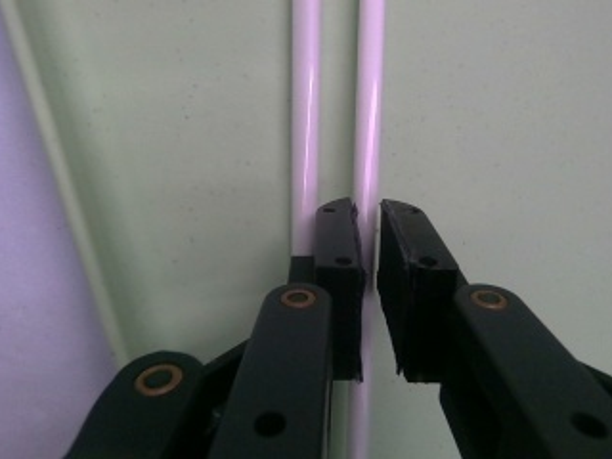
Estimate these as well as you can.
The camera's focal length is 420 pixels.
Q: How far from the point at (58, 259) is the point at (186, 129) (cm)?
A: About 4.1 cm.
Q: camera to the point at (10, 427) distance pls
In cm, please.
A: Approximately 9.1 cm.
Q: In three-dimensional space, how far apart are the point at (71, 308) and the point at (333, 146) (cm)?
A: Just about 7.4 cm.
